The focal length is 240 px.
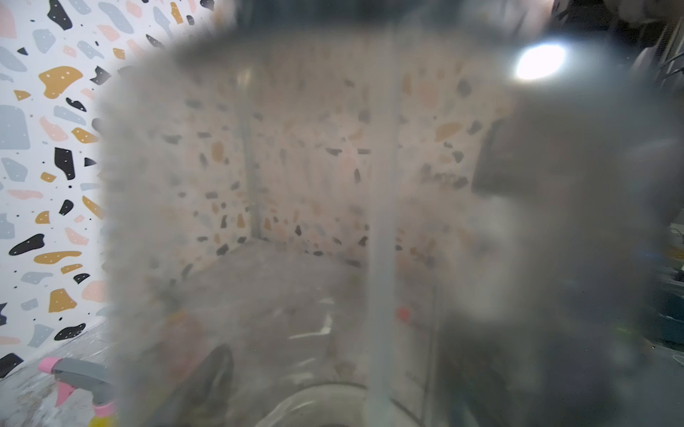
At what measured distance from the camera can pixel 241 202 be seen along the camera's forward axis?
69.2 centimetres

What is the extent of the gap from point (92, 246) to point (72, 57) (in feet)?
1.21

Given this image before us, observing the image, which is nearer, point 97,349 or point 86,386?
point 86,386

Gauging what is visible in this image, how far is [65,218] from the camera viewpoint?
496mm

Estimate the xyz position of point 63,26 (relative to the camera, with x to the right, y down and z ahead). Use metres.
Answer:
(-0.523, -0.353, 0.456)

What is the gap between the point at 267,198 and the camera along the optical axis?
689mm

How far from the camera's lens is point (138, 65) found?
54.6cm

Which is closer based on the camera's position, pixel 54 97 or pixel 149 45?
pixel 54 97

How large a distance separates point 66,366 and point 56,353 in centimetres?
36.3

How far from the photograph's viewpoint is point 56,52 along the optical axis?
1.490ft

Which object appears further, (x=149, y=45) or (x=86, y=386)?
(x=149, y=45)

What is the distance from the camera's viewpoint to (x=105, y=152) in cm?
53.1

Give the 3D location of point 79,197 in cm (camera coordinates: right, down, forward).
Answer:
(-55.5, -5.1, 51.3)

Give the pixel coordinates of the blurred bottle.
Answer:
[314,204]

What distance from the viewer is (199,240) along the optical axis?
59.7cm

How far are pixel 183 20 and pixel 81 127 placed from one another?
38.3cm

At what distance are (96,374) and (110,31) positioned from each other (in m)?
0.65

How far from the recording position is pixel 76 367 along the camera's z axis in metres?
0.26
